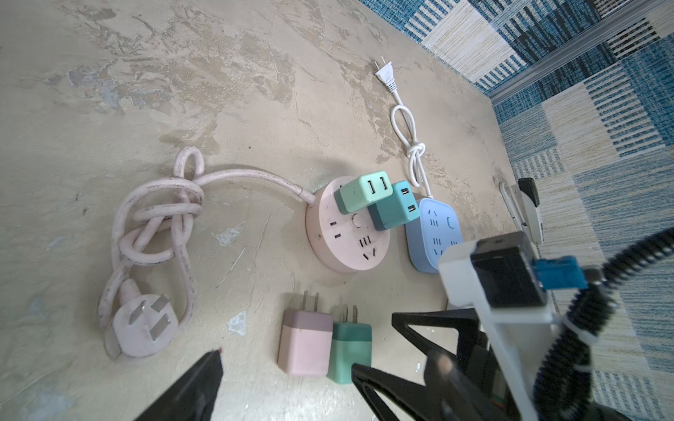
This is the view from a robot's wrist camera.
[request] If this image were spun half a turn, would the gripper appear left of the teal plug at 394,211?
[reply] no
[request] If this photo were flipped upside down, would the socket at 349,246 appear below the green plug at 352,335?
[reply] yes
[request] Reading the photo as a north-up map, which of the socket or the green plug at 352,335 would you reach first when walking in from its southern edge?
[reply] the green plug
